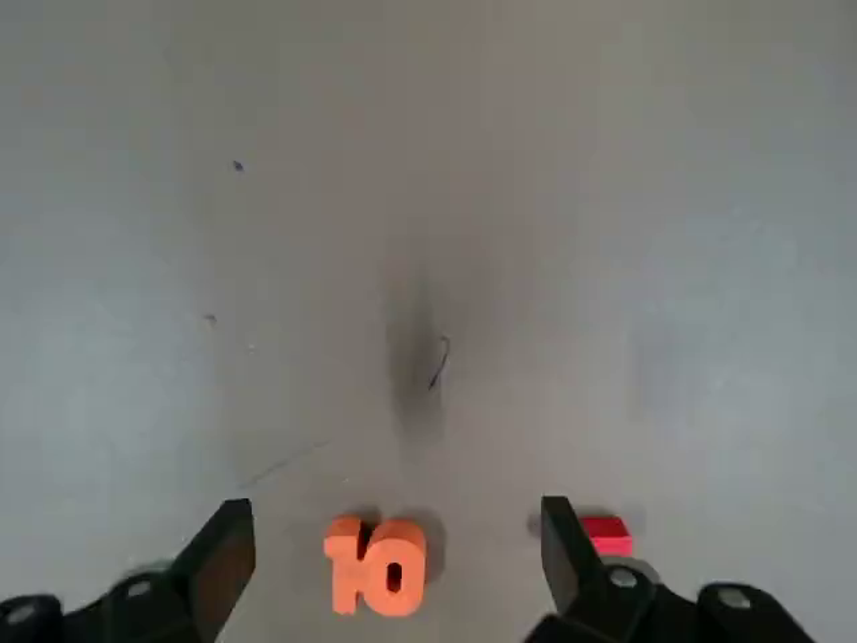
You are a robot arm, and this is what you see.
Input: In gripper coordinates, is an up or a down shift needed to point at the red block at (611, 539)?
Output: It's down.
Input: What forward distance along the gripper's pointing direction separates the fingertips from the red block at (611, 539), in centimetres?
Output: 4 centimetres in the pointing direction.
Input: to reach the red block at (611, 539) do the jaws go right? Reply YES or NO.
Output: YES
